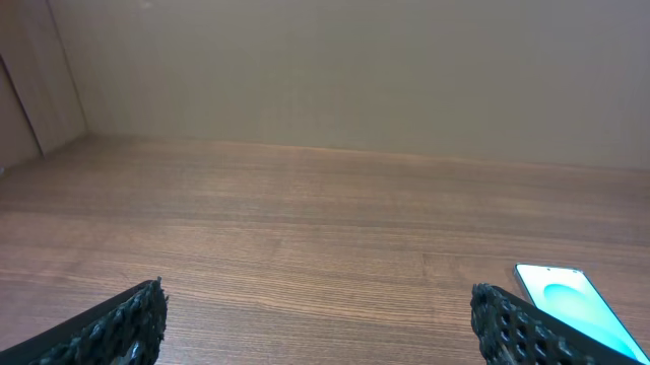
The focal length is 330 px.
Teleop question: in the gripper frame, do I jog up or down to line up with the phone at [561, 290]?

down

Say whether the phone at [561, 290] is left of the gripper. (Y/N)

N

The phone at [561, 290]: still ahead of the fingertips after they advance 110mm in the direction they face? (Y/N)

Y

